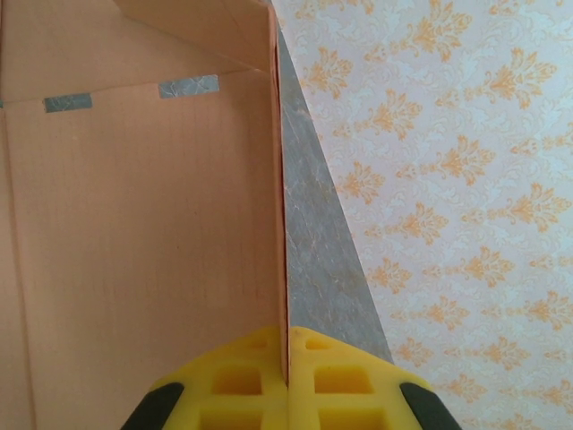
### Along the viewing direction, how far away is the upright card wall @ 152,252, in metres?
Somewhere near 0.111 m.

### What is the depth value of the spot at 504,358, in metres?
The depth is 0.484 m.

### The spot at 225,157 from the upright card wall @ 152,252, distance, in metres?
They're about 0.038 m apart.

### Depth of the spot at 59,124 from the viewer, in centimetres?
Estimated at 11.3 cm.

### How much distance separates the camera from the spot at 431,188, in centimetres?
Depth: 42.6 cm.

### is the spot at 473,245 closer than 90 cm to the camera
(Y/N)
Y.

